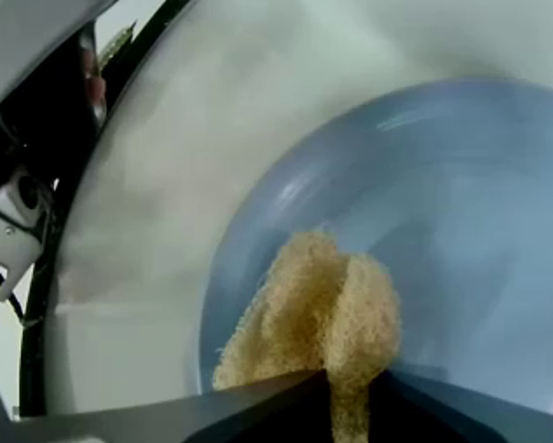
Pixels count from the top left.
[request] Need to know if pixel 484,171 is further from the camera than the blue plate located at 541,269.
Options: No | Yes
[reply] Yes
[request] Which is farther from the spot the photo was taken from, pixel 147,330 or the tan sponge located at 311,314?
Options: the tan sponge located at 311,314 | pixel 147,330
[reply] pixel 147,330
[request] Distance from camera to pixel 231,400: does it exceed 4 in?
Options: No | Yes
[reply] No
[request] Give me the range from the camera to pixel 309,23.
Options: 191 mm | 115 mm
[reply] 191 mm
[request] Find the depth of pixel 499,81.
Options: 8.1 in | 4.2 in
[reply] 4.2 in
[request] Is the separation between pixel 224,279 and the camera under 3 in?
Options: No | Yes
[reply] No
